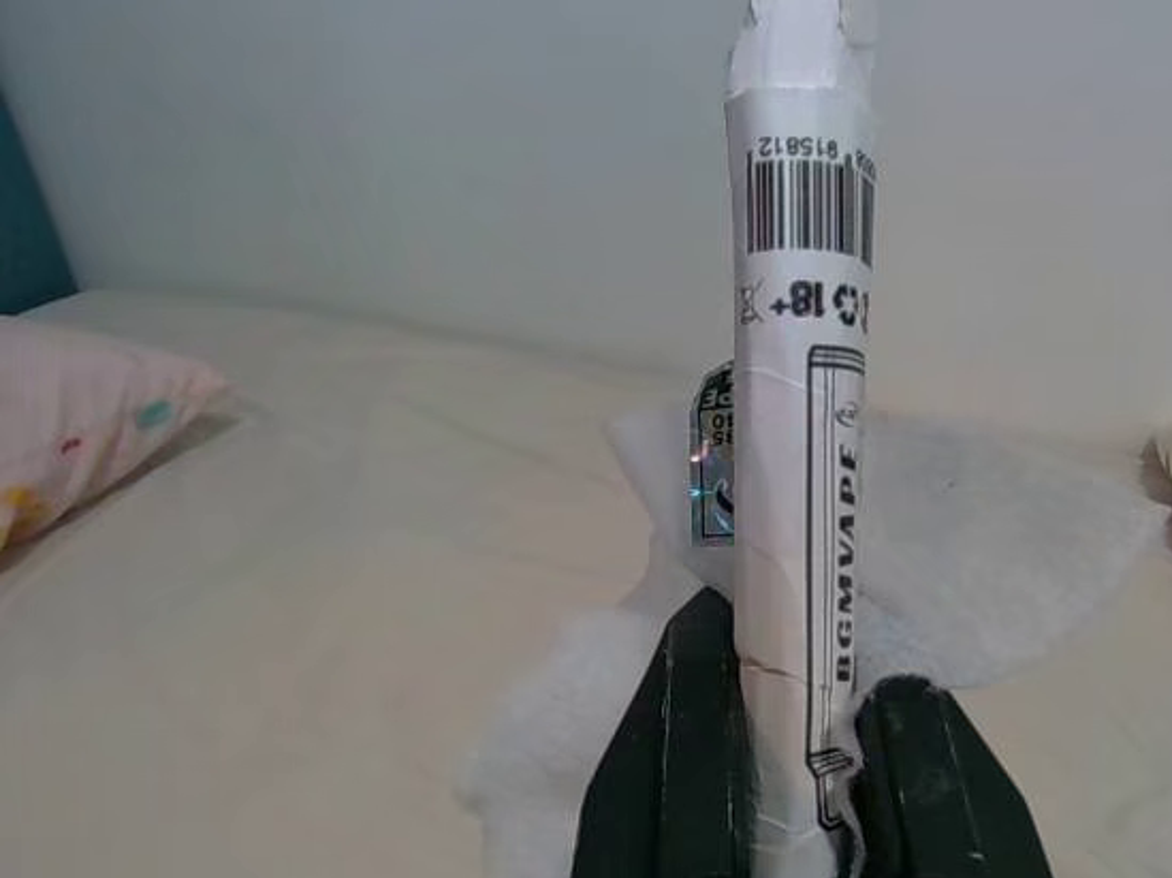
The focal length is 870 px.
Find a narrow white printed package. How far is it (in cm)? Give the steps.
Position in the image: (799, 122)
Endpoints: (737, 513), (857, 511)
Apparent size = √((857 − 737)² + (513 − 511)²) = 120 px
True size ≈ 1.1 cm
Depth = focal length × true size ÷ apparent size = 870 × 1.1 ÷ 120 = 8.0 cm
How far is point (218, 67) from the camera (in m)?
0.88
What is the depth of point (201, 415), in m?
0.82
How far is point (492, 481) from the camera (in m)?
0.78
